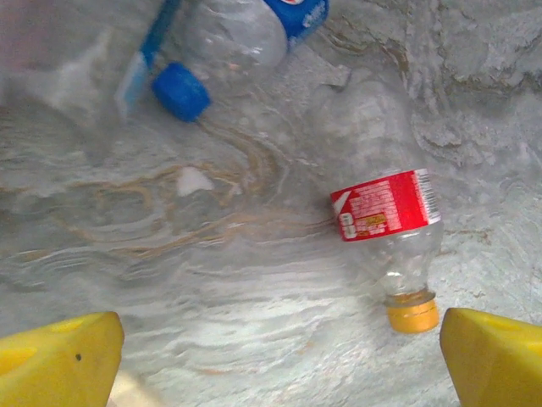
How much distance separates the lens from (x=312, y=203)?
0.753 ft

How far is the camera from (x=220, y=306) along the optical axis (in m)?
0.201

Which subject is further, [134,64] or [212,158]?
[212,158]

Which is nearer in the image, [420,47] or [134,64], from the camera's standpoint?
[134,64]

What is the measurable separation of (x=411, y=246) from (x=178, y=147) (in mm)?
149

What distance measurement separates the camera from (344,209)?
19.6 cm

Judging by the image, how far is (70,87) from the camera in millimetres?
149

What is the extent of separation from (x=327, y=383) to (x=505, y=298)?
0.172 metres

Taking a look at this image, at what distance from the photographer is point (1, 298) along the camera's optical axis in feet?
0.548

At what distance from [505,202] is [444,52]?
0.142 meters

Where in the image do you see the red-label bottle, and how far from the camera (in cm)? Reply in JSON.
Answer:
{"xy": [385, 216], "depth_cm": 18.1}

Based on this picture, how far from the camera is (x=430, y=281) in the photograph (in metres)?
0.252

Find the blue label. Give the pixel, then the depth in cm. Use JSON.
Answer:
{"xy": [298, 13], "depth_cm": 18.7}

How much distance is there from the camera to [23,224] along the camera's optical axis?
0.174 meters

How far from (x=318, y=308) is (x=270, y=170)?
9.7 centimetres

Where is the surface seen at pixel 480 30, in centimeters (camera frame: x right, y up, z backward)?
(19.5, 16.5, -31.2)

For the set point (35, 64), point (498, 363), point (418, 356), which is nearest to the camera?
point (498, 363)

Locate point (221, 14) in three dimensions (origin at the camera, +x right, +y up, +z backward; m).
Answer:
(-0.029, 0.101, -0.176)

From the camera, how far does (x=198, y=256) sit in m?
0.201
